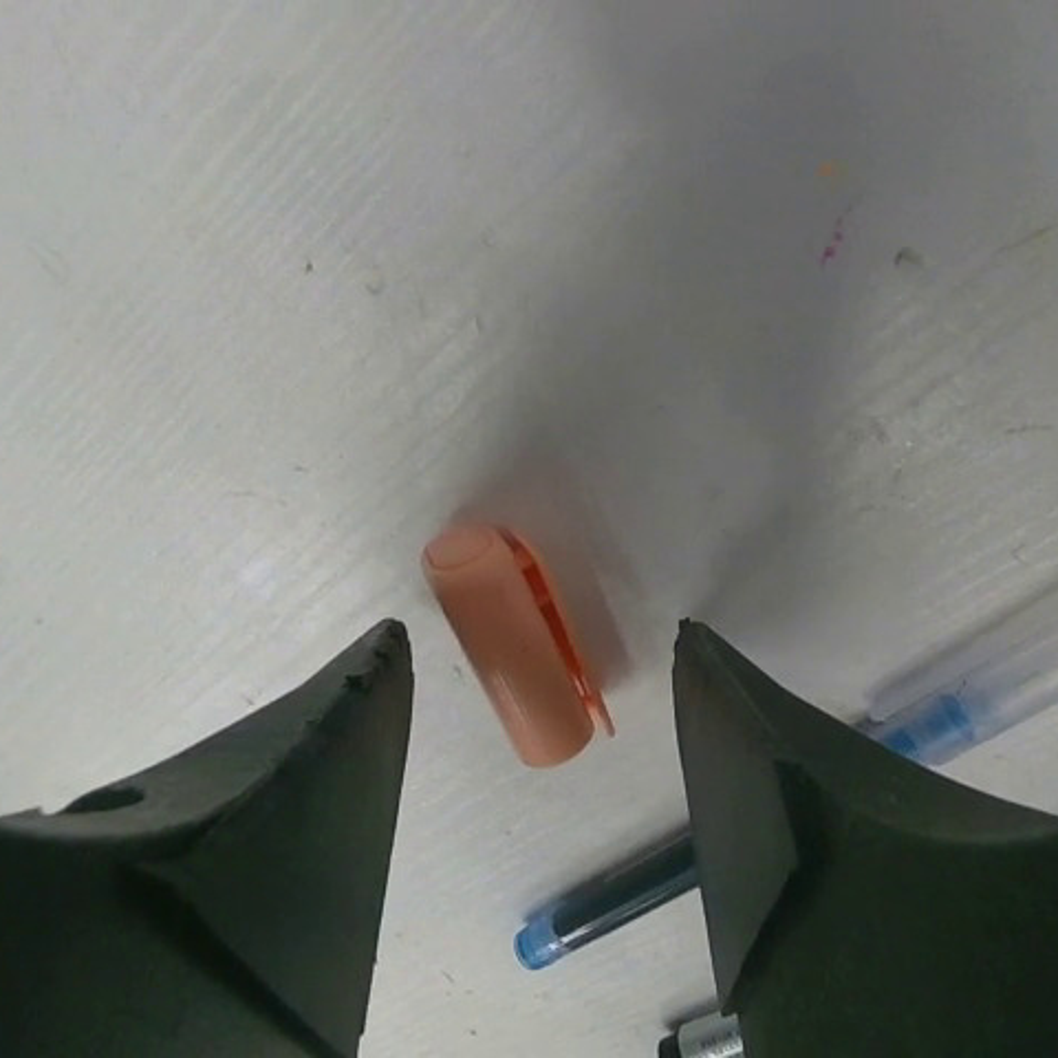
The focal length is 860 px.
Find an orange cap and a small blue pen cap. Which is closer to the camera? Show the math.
Orange cap: at (488, 578), depth: about 13.7 cm
Small blue pen cap: at (541, 946), depth: about 18.8 cm
Compare the depths: 13.7 < 18.8
Answer: orange cap
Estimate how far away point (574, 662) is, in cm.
15.5
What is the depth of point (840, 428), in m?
0.131
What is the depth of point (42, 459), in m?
0.159
